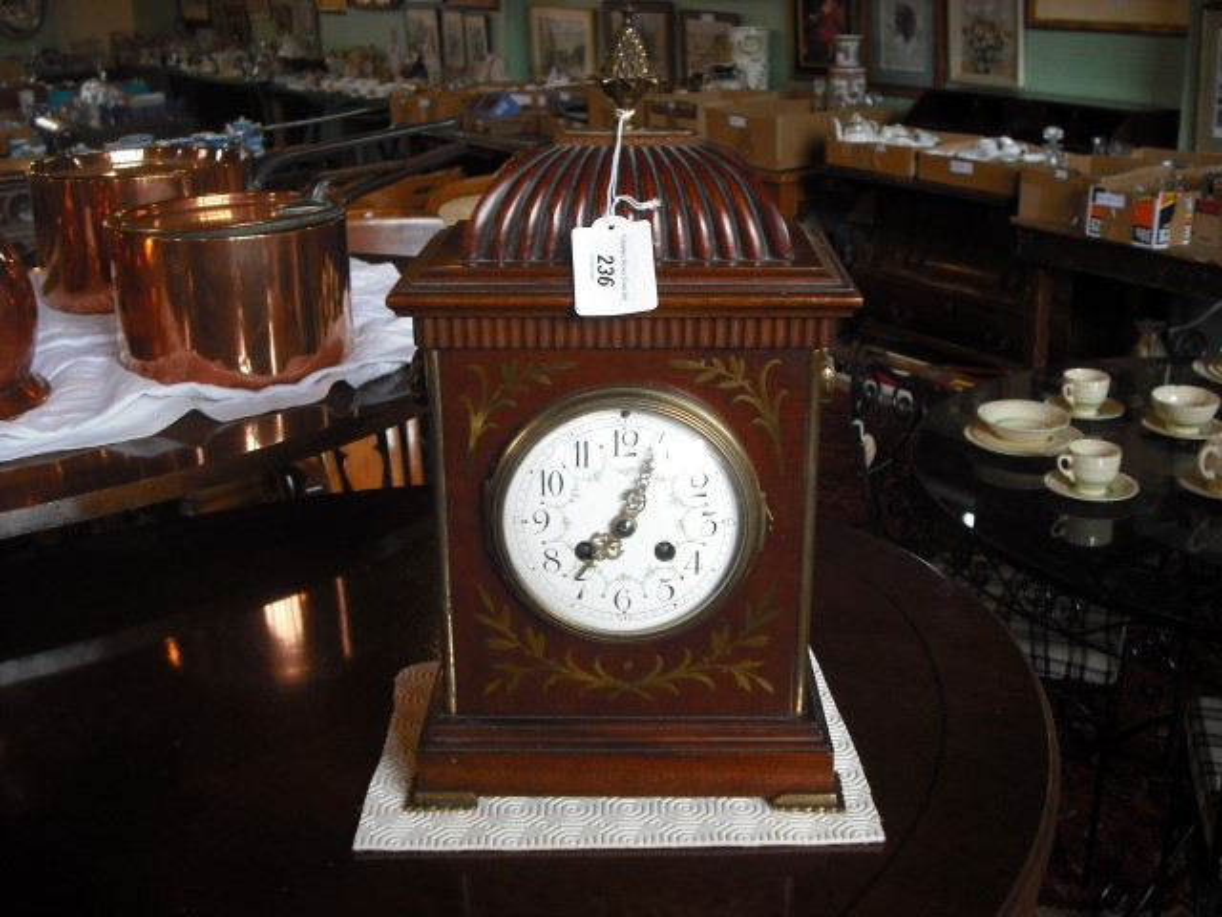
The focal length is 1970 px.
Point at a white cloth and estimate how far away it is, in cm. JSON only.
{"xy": [594, 810], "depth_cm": 116.9}
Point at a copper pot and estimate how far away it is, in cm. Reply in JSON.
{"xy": [241, 279], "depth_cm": 150.3}
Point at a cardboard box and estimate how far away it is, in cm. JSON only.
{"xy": [779, 130], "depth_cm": 425.6}
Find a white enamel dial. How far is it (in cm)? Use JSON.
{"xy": [625, 512], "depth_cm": 114.9}
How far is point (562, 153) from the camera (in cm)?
115.1
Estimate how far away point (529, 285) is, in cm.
111.4
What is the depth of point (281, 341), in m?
1.542
